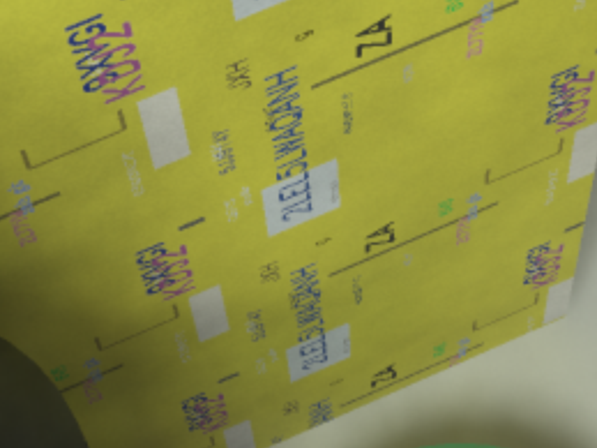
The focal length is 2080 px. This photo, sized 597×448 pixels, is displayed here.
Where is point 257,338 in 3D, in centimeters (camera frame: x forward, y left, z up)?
(48.0, 1.0, -2.6)

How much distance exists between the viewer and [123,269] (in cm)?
41.5

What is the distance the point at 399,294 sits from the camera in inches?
19.50

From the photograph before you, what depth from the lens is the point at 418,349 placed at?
0.536m

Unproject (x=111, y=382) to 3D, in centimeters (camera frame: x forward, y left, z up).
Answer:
(46.6, 4.2, -3.5)

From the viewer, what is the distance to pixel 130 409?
1.593 feet

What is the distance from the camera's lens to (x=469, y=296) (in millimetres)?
518

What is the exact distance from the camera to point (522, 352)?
0.562 m

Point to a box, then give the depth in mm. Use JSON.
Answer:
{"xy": [95, 1], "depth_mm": 324}

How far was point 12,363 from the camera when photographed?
35.9 cm

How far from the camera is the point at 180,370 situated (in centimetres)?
47.8
